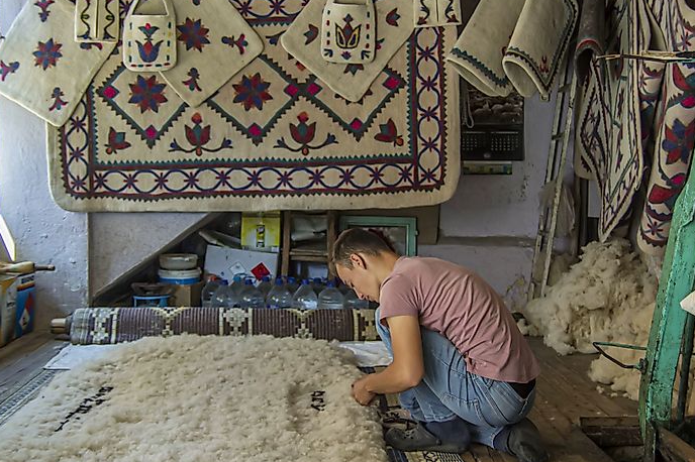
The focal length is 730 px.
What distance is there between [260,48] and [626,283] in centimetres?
222

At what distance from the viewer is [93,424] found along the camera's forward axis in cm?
230

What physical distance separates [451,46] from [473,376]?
2.11m

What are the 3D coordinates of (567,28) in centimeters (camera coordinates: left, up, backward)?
(-114, 105, -377)

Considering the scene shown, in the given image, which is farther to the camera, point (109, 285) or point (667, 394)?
point (109, 285)

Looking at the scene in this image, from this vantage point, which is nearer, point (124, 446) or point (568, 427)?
point (124, 446)

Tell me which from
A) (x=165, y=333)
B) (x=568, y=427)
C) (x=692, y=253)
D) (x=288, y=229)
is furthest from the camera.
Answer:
(x=288, y=229)

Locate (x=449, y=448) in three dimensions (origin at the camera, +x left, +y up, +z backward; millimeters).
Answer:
(-316, -678, -2274)

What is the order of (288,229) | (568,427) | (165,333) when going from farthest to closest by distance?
1. (288,229)
2. (165,333)
3. (568,427)

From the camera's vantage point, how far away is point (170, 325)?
3.46 meters

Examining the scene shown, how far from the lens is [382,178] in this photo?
3.83 metres

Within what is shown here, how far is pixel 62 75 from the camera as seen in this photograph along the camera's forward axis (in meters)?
3.84

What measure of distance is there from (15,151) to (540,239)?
301 cm

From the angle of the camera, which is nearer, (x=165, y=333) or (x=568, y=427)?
(x=568, y=427)

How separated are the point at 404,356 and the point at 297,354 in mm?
1065

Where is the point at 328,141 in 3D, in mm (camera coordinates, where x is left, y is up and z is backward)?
(99, 471, -3831)

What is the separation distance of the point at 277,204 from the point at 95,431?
5.99 ft

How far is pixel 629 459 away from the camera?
2.38m

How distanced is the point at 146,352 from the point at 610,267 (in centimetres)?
227

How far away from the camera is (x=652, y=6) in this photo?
3189 millimetres

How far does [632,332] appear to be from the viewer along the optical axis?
11.2ft

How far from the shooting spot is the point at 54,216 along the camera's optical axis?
3984 mm

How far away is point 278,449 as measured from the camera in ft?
7.00
